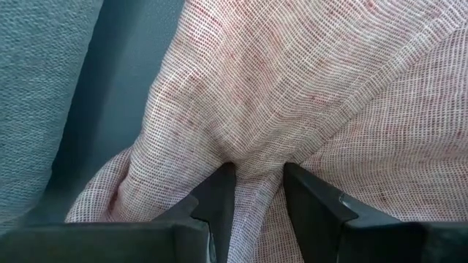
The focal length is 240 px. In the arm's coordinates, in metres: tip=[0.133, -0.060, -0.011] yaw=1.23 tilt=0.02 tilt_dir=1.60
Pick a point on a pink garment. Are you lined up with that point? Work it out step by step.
Pink garment: pixel (319, 84)
Where the gripper would land: (257, 175)
Error right in the image: about 0.020 m
Error up in the image: about 0.042 m
Image right, in the arm's axes = (cos(yaw), sin(yaw)) = (cos(1.23), sin(1.23)) = (0.334, 0.942)
Image up, in the arm's axes = (-sin(yaw), cos(yaw)) = (-0.942, 0.334)
Move = error right * image right + error up * image up = 0.020 * (0.334, 0.942) + 0.042 * (-0.942, 0.334) = (-0.033, 0.033) m
Goal = tip + move = (0.133, -0.060) + (-0.033, 0.033) = (0.100, -0.027) m
Length of the move = sqrt((-0.033)^2 + 0.033^2) = 0.047 m
Lined up (within 0.02 m)? 0.047 >= 0.02, so no
